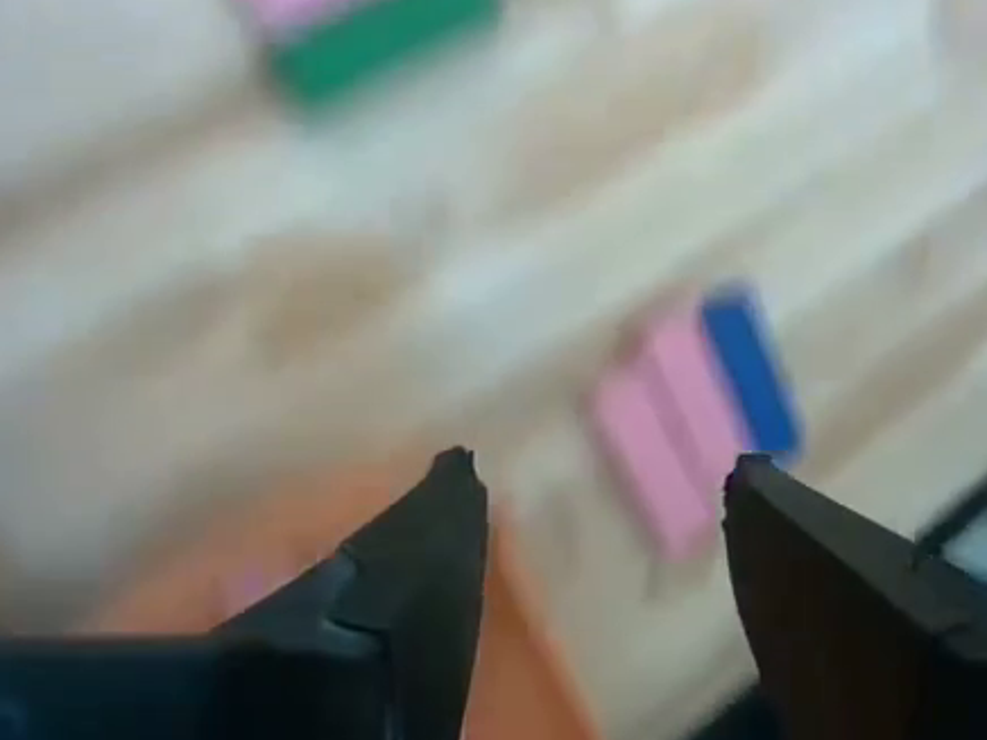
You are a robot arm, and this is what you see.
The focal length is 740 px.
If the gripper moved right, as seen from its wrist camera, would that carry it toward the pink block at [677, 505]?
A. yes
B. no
A
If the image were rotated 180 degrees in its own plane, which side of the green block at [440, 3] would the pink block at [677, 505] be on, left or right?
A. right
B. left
B
